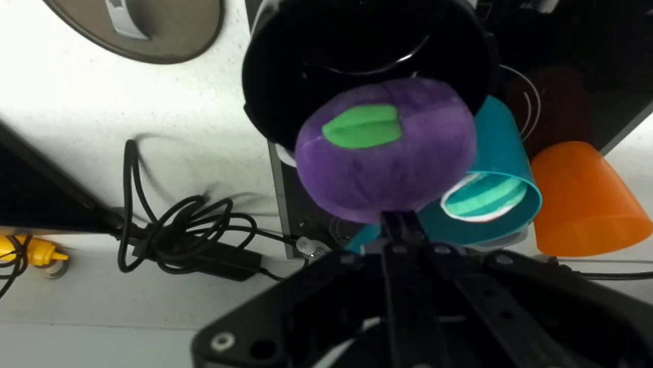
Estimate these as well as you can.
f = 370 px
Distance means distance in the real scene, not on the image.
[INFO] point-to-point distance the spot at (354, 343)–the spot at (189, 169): 34 cm
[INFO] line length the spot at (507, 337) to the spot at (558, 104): 26 cm
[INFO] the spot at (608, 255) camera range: 53 cm
